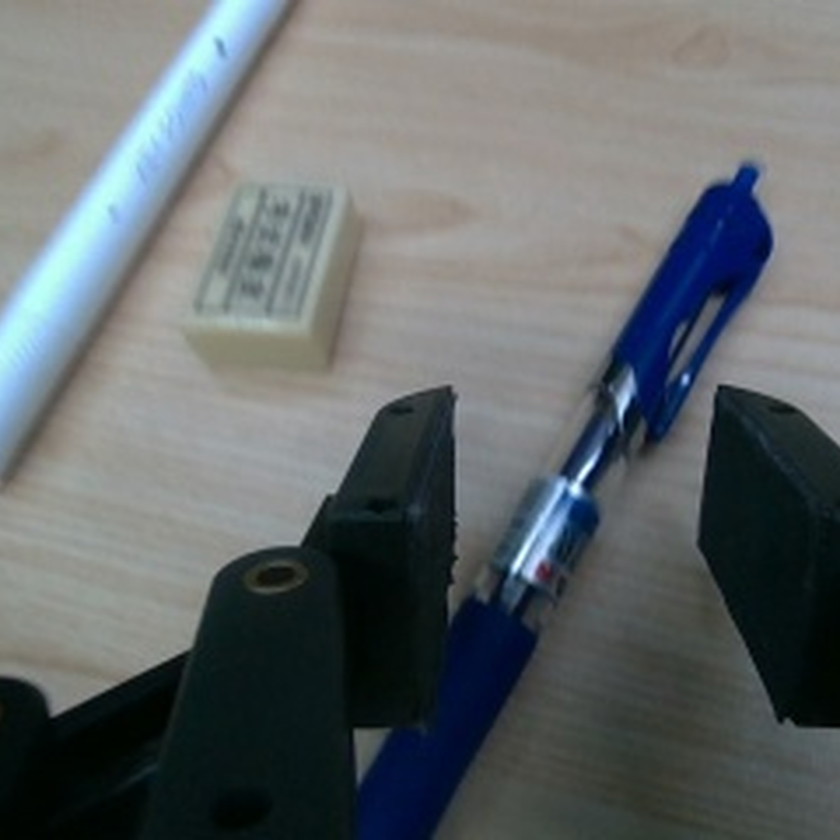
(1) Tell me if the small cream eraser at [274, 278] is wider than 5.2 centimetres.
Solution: no
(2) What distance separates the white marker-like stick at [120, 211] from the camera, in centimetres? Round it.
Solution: 14 centimetres
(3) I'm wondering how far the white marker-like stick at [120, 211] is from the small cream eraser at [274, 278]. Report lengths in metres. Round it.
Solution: 0.04 metres
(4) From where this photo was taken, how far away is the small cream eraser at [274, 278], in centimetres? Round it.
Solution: 13 centimetres
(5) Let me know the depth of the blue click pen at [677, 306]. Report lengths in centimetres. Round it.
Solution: 12 centimetres
